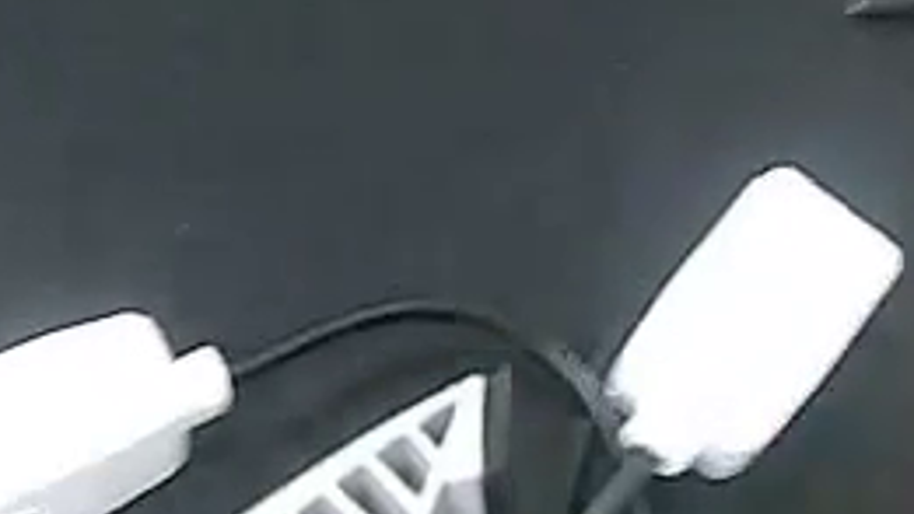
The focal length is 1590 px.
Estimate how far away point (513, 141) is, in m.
0.30
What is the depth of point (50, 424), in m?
0.23
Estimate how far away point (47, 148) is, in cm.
27.9
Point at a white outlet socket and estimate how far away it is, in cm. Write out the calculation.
Pixel: (754, 319)
Edge pixels: (672, 273), (817, 388)
Size in the image = sqrt((817 - 672)^2 + (388 - 273)^2) = 185 px
Actual size ≈ 3.2 cm
Distance from the camera = focal length * actual size / size in the image = 1590 * 3.2 / 185 = 27.5 cm
